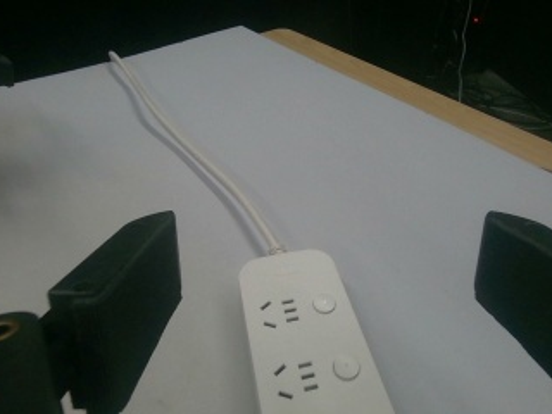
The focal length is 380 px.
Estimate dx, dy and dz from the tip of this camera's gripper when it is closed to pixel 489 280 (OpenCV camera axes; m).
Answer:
(0.040, 0.011, -0.022)

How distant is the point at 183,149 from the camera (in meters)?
0.41

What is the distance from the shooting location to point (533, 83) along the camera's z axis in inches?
71.01

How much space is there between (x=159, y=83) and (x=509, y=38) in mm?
1932

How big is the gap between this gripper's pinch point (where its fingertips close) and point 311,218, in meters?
0.22

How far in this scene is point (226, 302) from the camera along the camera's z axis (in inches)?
10.73

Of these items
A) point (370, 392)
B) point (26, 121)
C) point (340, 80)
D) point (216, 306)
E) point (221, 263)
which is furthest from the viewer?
point (340, 80)

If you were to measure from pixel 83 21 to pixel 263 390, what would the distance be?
2.114 feet

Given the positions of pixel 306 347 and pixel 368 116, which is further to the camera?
pixel 368 116

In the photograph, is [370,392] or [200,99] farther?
[200,99]

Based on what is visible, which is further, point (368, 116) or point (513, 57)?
point (513, 57)

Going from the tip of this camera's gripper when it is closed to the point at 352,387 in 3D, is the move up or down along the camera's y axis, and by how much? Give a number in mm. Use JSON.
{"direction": "down", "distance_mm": 90}

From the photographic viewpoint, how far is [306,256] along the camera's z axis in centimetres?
26.3

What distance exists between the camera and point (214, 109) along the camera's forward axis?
471 millimetres

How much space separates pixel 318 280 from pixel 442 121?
12.31 inches

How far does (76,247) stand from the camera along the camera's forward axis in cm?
30.9

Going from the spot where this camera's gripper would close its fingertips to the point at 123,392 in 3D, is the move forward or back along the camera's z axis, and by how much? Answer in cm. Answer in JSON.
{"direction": "back", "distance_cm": 4.4}

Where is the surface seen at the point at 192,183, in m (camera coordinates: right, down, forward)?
(-0.081, -0.023, 0.366)

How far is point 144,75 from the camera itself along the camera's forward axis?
0.54m

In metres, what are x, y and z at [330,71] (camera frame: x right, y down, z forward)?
(0.081, -0.201, 0.553)

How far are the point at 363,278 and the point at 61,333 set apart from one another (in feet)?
0.83

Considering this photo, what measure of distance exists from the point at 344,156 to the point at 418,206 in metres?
0.10

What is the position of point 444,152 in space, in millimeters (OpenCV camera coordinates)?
(186, -60, 407)

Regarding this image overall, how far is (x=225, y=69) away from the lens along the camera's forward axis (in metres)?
0.55

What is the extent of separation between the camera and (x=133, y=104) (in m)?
0.48

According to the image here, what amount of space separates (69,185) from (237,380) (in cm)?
25.3

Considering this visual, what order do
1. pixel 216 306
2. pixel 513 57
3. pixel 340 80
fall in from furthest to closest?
1. pixel 513 57
2. pixel 340 80
3. pixel 216 306
